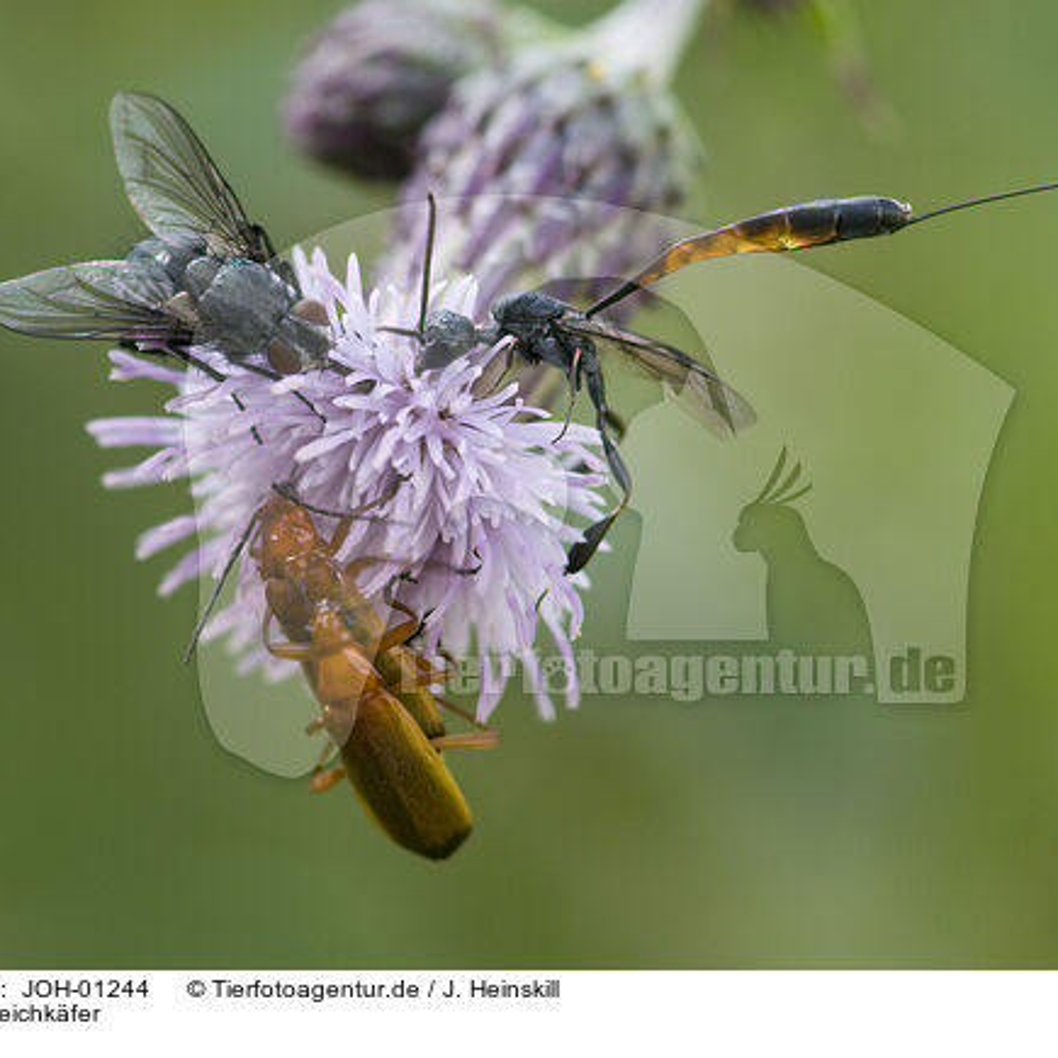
> Give the 3D distance separating the thistle flower at (373, 456) and the black wasp at (655, 358). Answer in a sentence.
I get 1.0 cm.
> Quick check: width of the thistle flower at (373, 456)? Tell me briefly.
About 1.7 cm, judging by the image.
> Measure the fly at (173, 263) for me, longest side. Tell me briefly.
Looks like 1.1 cm.
